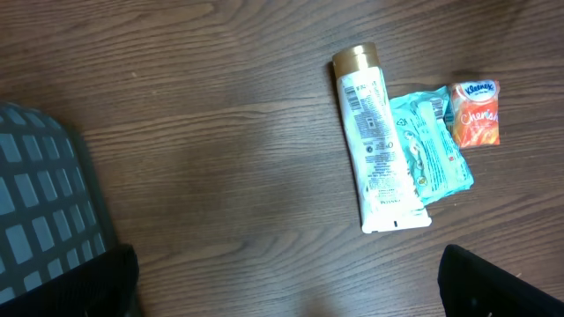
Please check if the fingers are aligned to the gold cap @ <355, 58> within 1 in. nope
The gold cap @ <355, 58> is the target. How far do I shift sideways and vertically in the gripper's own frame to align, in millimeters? The in-plane displacement from the gripper axis to the gold cap @ <355, 58> amounts to 75 mm right and 36 mm up.
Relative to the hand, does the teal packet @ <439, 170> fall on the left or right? For alignment with the teal packet @ <439, 170>, the direction of travel is right.
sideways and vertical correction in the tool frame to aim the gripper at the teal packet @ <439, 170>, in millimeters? Aligning the claw with the teal packet @ <439, 170> in gripper coordinates takes 175 mm right and 79 mm down.
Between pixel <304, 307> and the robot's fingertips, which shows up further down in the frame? In the frame, pixel <304, 307> appears further down.
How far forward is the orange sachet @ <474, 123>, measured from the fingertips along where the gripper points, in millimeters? The along-axis distance from the fingertips to the orange sachet @ <474, 123> works out to 228 mm.
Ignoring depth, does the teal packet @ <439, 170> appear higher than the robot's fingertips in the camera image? Yep.
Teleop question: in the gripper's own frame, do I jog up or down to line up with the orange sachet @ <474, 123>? In gripper coordinates, the vertical direction toward the orange sachet @ <474, 123> is down.
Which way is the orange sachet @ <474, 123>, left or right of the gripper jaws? The orange sachet @ <474, 123> lies to the gripper's right.
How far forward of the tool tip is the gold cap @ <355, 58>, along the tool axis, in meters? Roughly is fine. The forward offset of the gold cap @ <355, 58> from the gripper's fingertips along the gripper's pointing direction is 0.24 m.
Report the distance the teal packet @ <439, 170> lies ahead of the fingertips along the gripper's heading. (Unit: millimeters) Along the tool axis, the teal packet @ <439, 170> sits beyond the tool tip by 211 mm.
